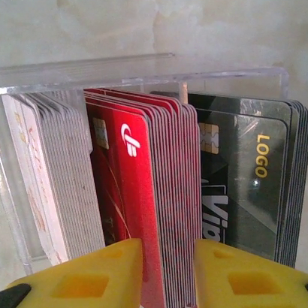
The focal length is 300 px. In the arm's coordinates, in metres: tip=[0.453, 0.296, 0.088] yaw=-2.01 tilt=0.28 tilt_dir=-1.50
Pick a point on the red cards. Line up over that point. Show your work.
Red cards: pixel (130, 185)
Where the gripper would land: (163, 237)
Gap right in the image ≈ -0.009 m
Gap up in the image ≈ 0.017 m
Image right, in the arm's axes = (cos(yaw), sin(yaw)) = (cos(-2.01), sin(-2.01)) = (-0.425, -0.905)
Image up, in the arm's axes = (-sin(yaw), cos(yaw)) = (0.905, -0.425)
Move = gap right × image right + gap up × image up = -0.009 × (-0.425, -0.905) + 0.017 × (0.905, -0.425) = (0.019, 0.001) m
Target = tip + move = (0.453, 0.296) + (0.019, 0.001) = (0.472, 0.297) m
Length of the move = √(0.019² + 0.001²) = 0.019 m
Lined up to begin with (within 0.02 m)? 0.019 < 0.02, so yes
